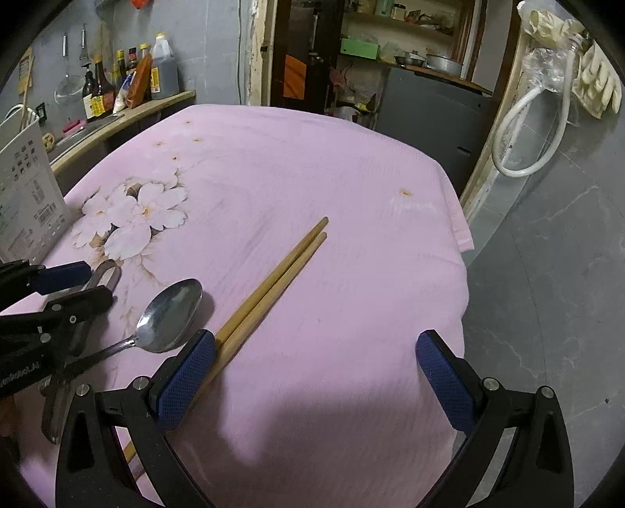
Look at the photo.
Prompt: Which is further into the scene, the surface at (276, 338) or the surface at (346, 243)?
Response: The surface at (346, 243)

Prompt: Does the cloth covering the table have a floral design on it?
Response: Yes, the cloth has a floral design on it.

Prompt: does the chopsticks near (274, 289) sit closer to the lens than the pink cloth near (352, 176) does
(Y/N)
Response: Y

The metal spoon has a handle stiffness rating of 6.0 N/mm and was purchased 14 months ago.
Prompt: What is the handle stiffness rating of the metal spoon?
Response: The handle stiffness rating of the metal spoon is 6.0 N/mm.

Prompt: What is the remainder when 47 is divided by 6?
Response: The remainder is 5.

Prompt: distance from camera to the surface at (438, 380)?
Response: 0.086 m

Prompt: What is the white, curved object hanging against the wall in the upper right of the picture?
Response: It is a looped white hose or tube.

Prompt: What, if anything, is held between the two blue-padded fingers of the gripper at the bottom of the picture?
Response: Nothing

